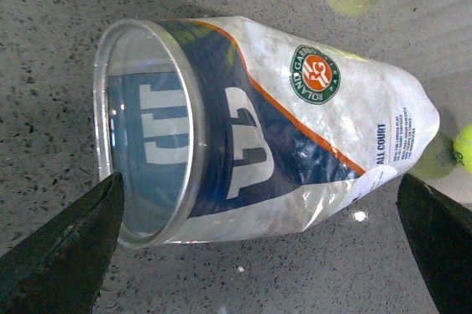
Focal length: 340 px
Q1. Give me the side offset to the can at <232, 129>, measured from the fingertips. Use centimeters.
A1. Left: 0.7 centimetres

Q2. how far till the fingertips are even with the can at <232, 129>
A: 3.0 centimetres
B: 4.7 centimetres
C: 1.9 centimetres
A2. C

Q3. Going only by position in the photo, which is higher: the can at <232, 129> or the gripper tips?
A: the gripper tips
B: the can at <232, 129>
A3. B

